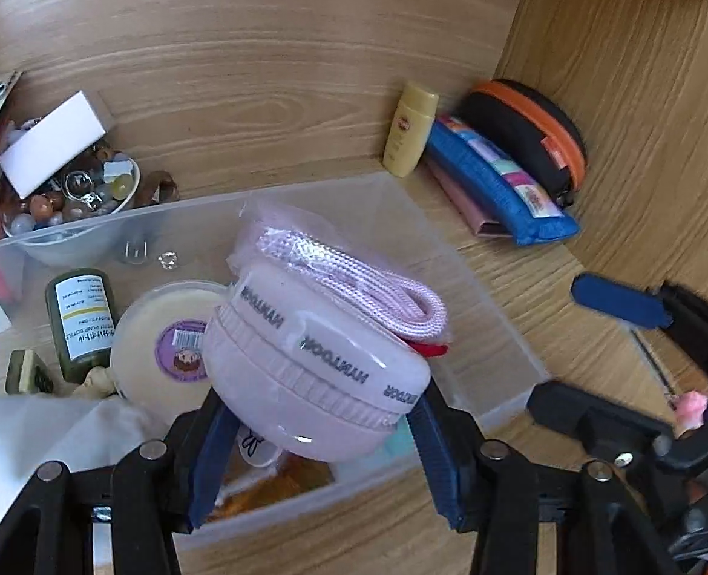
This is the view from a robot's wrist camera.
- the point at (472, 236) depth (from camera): 0.36 m.
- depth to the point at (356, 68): 0.32 m.
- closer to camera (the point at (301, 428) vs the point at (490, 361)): The point at (301, 428).
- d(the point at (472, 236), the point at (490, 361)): 0.20 m.
